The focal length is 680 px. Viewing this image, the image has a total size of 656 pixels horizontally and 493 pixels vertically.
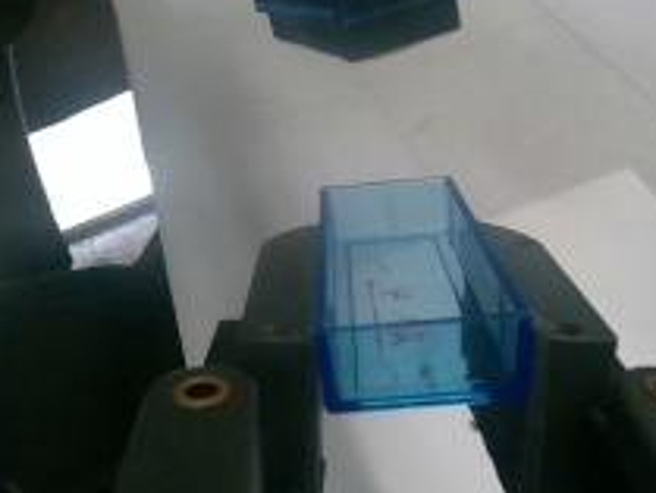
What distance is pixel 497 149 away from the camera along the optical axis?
0.867ft

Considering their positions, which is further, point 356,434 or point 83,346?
point 83,346

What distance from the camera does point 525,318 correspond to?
0.076 m

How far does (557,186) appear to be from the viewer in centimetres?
24.5

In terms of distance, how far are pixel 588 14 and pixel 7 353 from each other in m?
0.283

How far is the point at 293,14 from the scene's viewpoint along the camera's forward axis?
4.59 inches

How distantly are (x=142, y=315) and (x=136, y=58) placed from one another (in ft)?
0.573

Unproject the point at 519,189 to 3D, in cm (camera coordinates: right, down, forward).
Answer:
(7.0, -2.1, 24.8)

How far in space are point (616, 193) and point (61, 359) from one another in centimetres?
20.8

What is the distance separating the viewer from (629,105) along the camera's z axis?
263 millimetres

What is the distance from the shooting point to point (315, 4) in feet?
0.341

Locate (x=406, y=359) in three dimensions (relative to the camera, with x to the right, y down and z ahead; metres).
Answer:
(0.009, 0.013, 0.080)

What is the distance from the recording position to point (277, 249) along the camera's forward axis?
0.111 m

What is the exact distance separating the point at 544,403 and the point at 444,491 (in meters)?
0.121

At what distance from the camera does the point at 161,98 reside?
343 mm

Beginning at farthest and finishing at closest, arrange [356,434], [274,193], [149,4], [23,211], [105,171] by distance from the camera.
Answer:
[105,171], [23,211], [149,4], [274,193], [356,434]

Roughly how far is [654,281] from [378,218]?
0.127m

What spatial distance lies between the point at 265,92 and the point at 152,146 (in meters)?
0.059

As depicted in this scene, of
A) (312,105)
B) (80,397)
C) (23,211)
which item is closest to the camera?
(80,397)

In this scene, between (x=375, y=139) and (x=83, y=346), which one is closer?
(x=83, y=346)

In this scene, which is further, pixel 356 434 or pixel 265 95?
pixel 265 95

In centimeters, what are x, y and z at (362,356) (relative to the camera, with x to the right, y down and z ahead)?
(0.4, 1.3, 8.0)

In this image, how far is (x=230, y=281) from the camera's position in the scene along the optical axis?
0.255 m
